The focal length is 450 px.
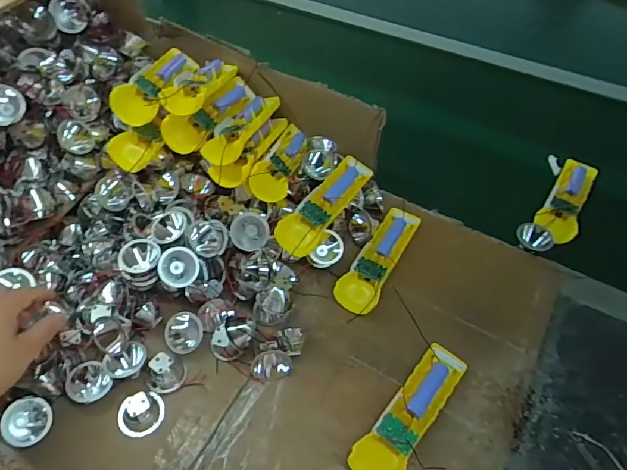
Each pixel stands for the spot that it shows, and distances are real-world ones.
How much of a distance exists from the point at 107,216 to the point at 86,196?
35 mm

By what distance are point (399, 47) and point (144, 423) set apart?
2.671 feet

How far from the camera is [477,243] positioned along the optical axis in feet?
1.867

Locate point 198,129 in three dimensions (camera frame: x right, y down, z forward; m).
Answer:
(-0.140, -0.128, 0.544)

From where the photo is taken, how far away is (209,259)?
0.518 meters

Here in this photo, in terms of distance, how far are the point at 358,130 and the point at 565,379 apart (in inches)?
14.00

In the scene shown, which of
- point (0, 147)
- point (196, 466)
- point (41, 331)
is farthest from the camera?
point (0, 147)

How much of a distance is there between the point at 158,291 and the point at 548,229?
45.9 cm

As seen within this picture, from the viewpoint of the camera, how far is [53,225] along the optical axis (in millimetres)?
536

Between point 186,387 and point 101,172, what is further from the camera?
point 101,172

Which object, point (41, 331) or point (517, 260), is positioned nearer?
point (41, 331)

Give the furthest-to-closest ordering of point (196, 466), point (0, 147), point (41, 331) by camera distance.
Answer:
1. point (0, 147)
2. point (196, 466)
3. point (41, 331)

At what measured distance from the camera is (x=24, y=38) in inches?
20.64

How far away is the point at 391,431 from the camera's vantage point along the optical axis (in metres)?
0.431

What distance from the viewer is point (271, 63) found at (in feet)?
3.421

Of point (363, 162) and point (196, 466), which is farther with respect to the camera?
point (363, 162)

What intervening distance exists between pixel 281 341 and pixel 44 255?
28.9cm

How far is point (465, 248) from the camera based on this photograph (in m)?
0.584

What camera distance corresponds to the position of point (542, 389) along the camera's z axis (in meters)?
0.470

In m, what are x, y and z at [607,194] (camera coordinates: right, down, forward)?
(0.328, -0.046, 0.527)

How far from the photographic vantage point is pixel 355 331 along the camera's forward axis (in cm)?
51.2

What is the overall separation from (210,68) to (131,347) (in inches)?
13.58

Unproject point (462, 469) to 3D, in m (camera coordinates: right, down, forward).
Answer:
(0.139, 0.219, 0.433)
